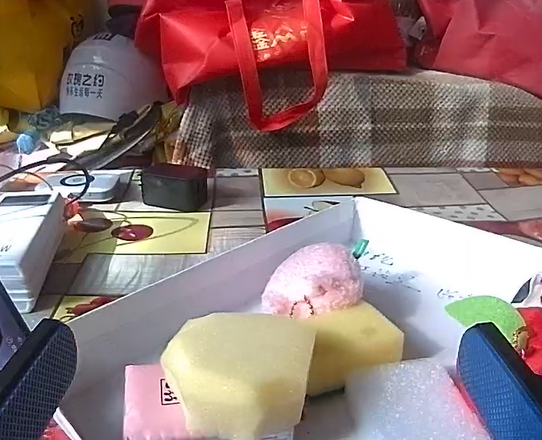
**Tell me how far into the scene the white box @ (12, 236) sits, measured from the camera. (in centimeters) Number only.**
31.2

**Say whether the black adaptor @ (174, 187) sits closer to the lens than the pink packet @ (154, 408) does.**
Nope.

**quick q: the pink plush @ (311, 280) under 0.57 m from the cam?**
Yep.

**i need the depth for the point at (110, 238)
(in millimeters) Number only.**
411

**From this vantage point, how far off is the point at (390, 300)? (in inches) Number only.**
12.5

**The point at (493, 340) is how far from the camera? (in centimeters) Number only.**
9.7

